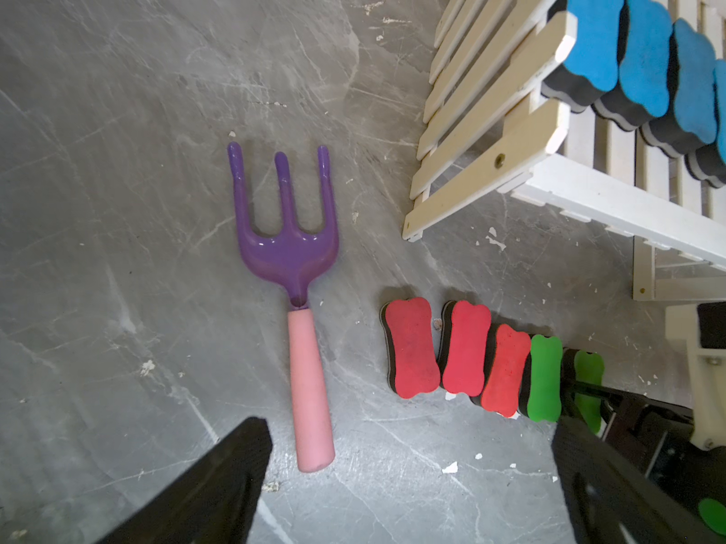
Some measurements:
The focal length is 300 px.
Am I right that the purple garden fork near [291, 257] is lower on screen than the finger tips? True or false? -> false
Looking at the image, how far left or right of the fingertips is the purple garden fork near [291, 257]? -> 8.6 centimeters left
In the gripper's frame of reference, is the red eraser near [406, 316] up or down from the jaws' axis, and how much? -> 5.5 centimeters down
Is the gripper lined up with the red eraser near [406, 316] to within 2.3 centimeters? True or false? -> false
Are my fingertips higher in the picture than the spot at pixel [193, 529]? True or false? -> true
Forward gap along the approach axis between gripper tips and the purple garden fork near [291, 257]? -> roughly 14.3 centimeters
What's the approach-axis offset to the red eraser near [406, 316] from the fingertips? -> roughly 13.5 centimeters
